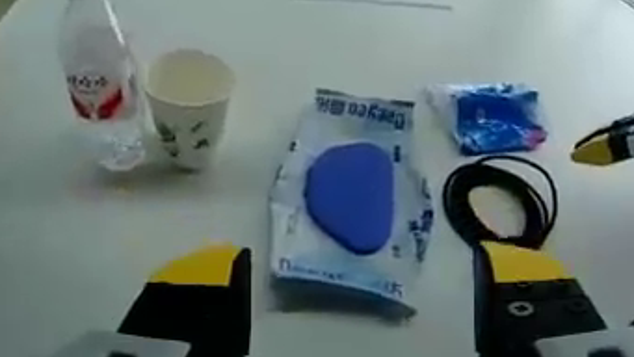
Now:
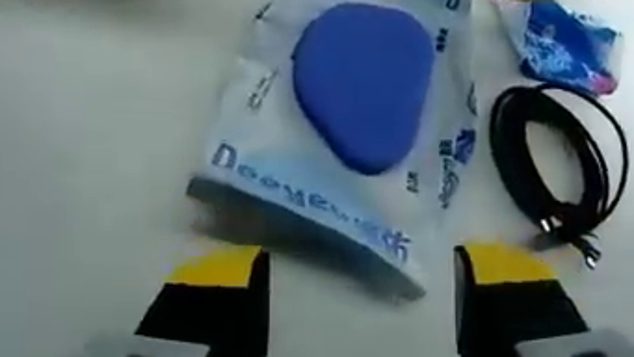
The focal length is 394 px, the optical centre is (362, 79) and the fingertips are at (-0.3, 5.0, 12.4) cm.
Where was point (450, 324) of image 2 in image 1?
[467, 325]
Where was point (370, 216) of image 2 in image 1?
[375, 277]
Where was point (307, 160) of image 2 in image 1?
[330, 255]
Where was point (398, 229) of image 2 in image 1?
[393, 280]
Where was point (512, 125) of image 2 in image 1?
[459, 196]
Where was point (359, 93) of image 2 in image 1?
[351, 207]
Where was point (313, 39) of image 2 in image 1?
[314, 180]
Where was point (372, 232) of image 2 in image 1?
[377, 285]
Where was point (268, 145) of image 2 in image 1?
[305, 252]
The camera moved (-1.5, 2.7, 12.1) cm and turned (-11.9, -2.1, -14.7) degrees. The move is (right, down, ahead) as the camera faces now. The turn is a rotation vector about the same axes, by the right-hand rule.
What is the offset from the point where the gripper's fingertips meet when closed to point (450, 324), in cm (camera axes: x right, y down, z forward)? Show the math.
In image 1: (467, 325)
Lens distortion: too large to triangulate
Depth by eye: about 15.2 cm
Right of the camera: about 4.0 cm
Down from the camera: about 11.2 cm
From the fingertips = (right, down, depth) - fingertips = (4.0, 11.2, 15.2) - (-0.3, 5.0, 12.4) = (4.3, 6.2, 2.8) cm
Between the fingers? no
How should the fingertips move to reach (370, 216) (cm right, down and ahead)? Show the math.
In image 1: (375, 277)
Lens distortion: too large to triangulate
Depth by eye: about 15.9 cm
Right of the camera: about 0.3 cm
Down from the camera: about 5.8 cm
From the fingertips = (right, down, depth) - fingertips = (0.3, 5.8, 15.9) - (-0.3, 5.0, 12.4) = (0.6, 0.8, 3.5) cm
Between the fingers? no
